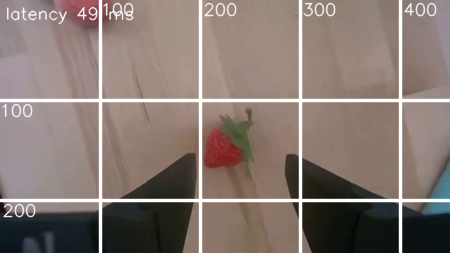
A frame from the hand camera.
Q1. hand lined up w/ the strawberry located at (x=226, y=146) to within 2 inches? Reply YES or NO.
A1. YES

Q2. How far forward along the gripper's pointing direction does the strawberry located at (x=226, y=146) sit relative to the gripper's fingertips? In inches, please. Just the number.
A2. 1.8

